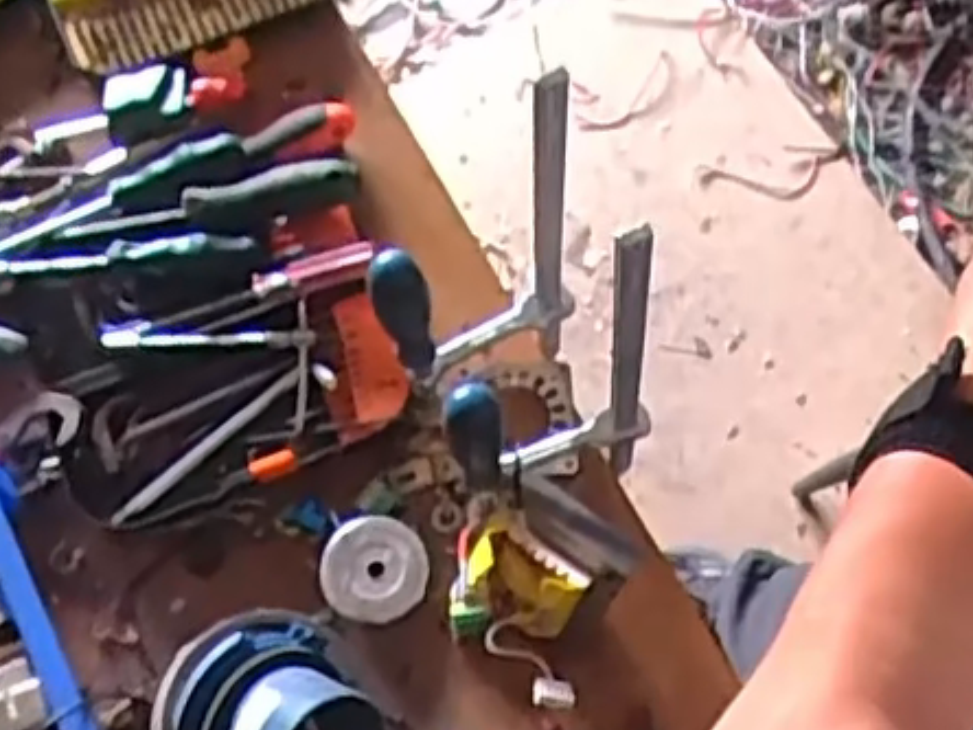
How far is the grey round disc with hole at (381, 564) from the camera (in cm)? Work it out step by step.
Edges: (318, 570), (431, 570)
True size ≈ 6.8 cm
Size in pixels = 431 - 318 = 113 px
Focal length ≈ 1230 px
Depth = focal length * true size / size in pixels = 1230 * 6.8 / 113 = 74.0 cm
